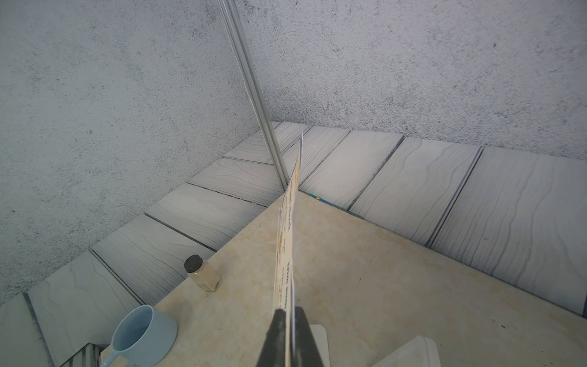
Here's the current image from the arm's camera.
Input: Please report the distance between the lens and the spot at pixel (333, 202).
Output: 656 millimetres
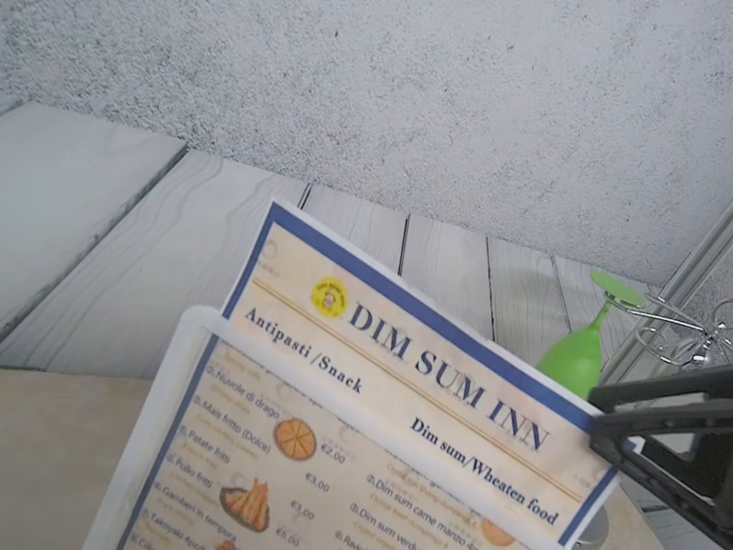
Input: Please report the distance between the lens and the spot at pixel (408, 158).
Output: 614 millimetres
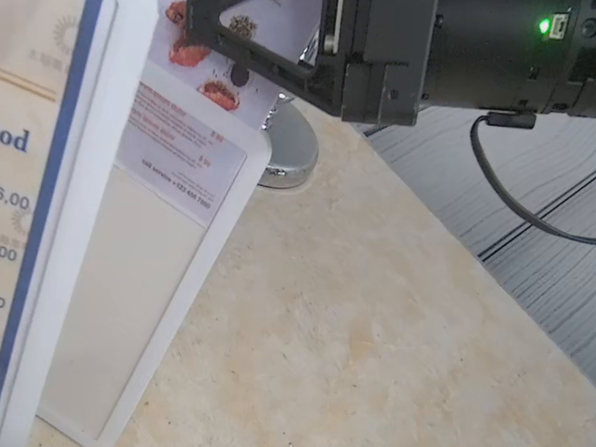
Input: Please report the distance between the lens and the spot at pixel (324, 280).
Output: 585 millimetres
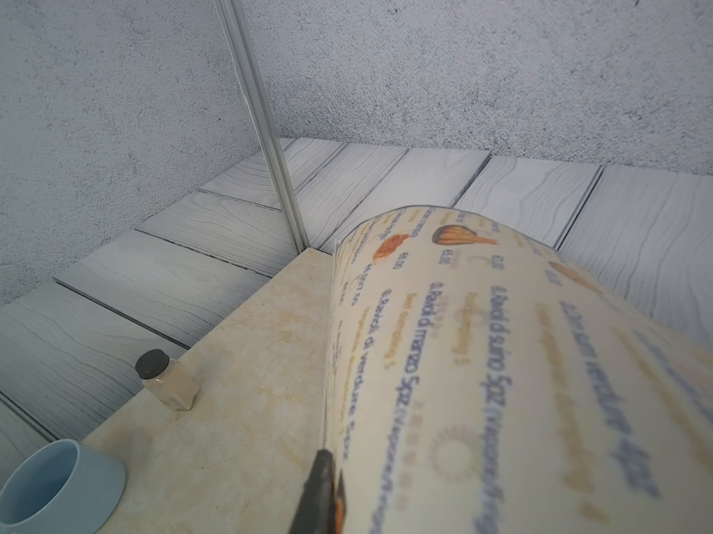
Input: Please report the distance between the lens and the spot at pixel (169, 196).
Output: 517 millimetres
